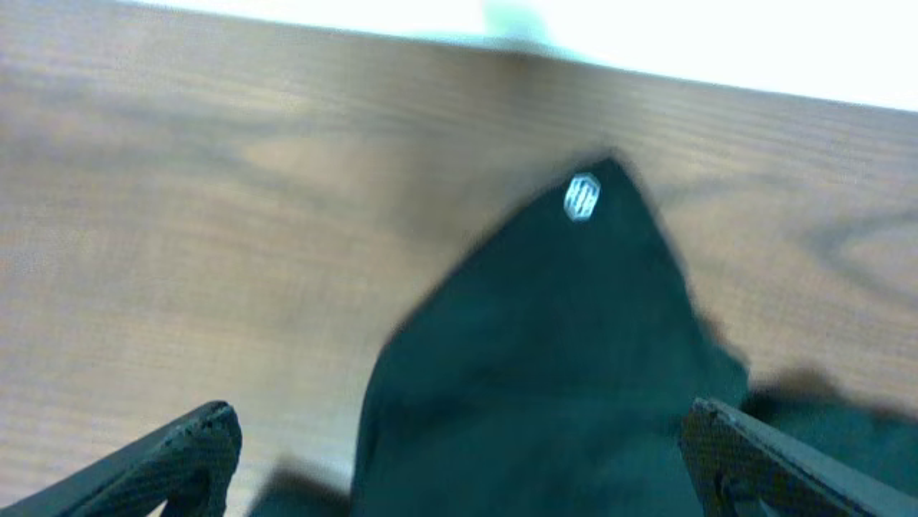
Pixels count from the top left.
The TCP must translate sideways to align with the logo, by 2.8 inches to the right.
